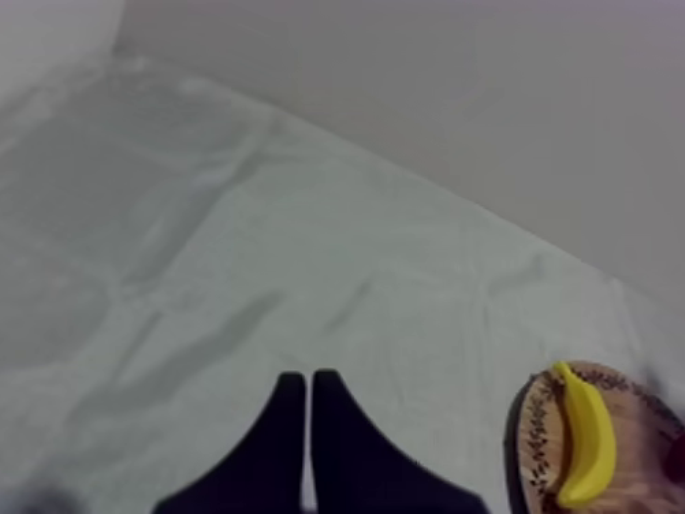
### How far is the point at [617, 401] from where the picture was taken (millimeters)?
486 millimetres

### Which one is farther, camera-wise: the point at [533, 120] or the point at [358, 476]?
The point at [533, 120]

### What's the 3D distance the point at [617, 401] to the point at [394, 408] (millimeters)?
274 millimetres

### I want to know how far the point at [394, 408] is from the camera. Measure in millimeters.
382 millimetres

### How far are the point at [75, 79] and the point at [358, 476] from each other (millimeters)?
630 millimetres

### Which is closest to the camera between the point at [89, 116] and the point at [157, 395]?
The point at [157, 395]

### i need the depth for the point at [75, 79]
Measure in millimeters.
555 millimetres

